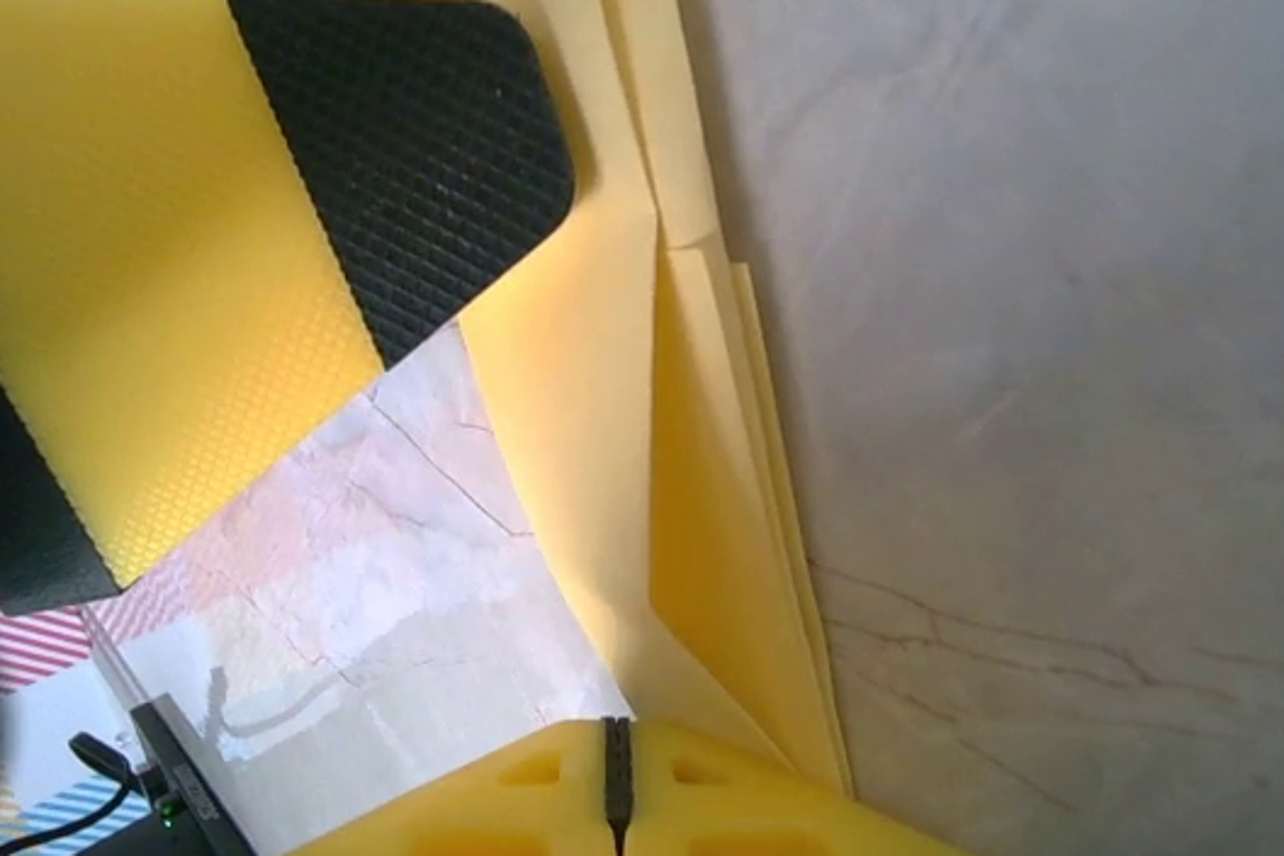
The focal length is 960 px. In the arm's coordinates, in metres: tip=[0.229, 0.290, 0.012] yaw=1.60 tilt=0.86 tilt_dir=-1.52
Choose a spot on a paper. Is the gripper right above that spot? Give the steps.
Paper: at (691, 438)
Spot straight below the gripper: (660, 747)
Error right in the picture ≈ 0.006 m
Error up in the picture ≈ 0.039 m
Picture right, in the arm's axes = (cos(yaw), sin(yaw)) = (cos(1.60), sin(1.60)) = (-0.029, 1.000)
Picture up, in the arm's axes = (-sin(yaw), cos(yaw)) = (-1.000, -0.029)
Move = error right × picture right + error up × picture up = 0.006 × (-0.029, 1.000) + 0.039 × (-1.000, -0.029) = (-0.039, 0.005) m
Target = tip + move = (0.229, 0.290) + (-0.039, 0.005) = (0.190, 0.295) m
Distance to move = √((-0.039)² + 0.005²) = 0.039 m
Lined up (within 0.02 m)? 0.039 ≥ 0.02, so no
